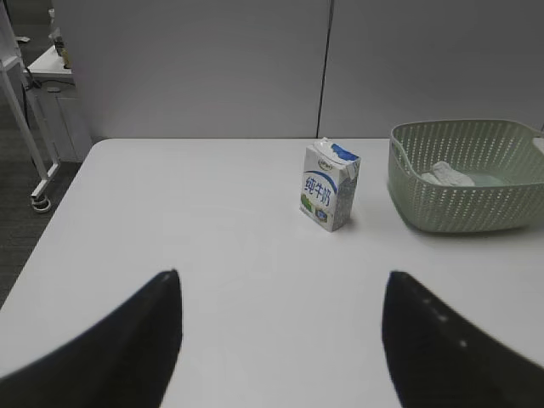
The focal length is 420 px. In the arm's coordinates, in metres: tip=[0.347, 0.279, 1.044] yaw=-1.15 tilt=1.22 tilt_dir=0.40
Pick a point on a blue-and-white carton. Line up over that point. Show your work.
Blue-and-white carton: pixel (331, 167)
Spot straight below the gripper: below the picture
Error right in the picture ~ 0.079 m
Error up in the picture ~ 0.333 m
Picture right, in the arm's axes = (cos(yaw), sin(yaw)) = (cos(-1.15), sin(-1.15)) = (0.408, -0.913)
Picture up, in the arm's axes = (-sin(yaw), cos(yaw)) = (0.913, 0.408)
Move = error right * picture right + error up * picture up = 0.079 * (0.408, -0.913) + 0.333 * (0.913, 0.408) = (0.336, 0.064) m
Target = tip + move = (0.347, 0.279) + (0.336, 0.064) = (0.683, 0.343) m
Length of the move = sqrt(0.336**2 + 0.064**2) = 0.342 m
Lined up before the move (within 0.02 m)? 0.342 >= 0.02, so no
